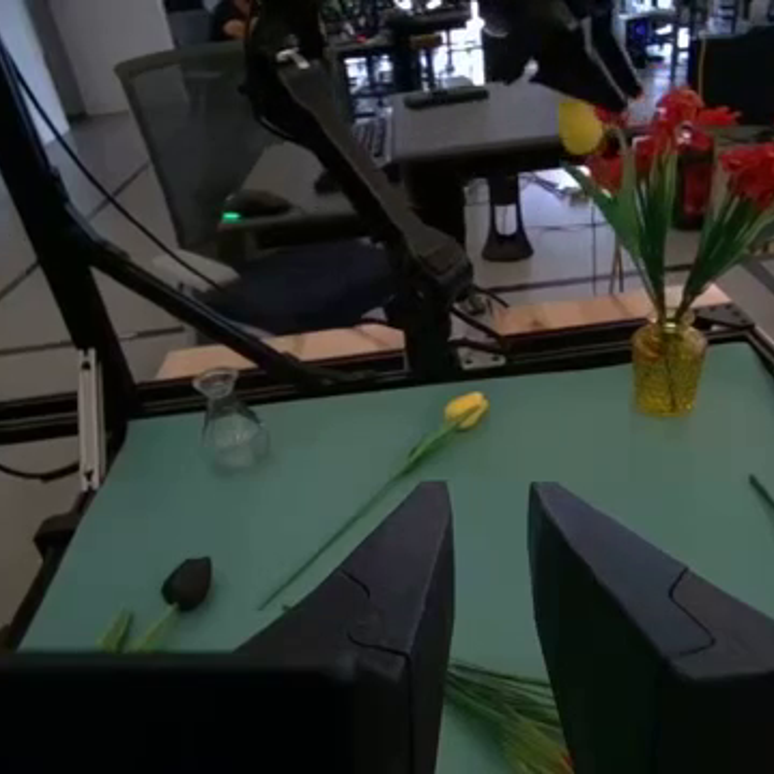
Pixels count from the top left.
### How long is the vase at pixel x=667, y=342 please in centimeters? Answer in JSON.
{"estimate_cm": 9.8}

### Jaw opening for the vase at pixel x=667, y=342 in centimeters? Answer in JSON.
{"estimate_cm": 6.6}

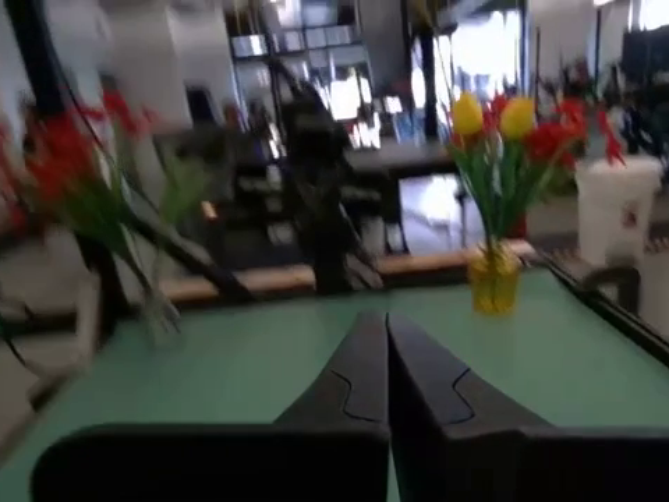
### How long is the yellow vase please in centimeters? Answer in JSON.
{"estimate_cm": 9.8}

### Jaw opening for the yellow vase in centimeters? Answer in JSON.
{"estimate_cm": 6.7}

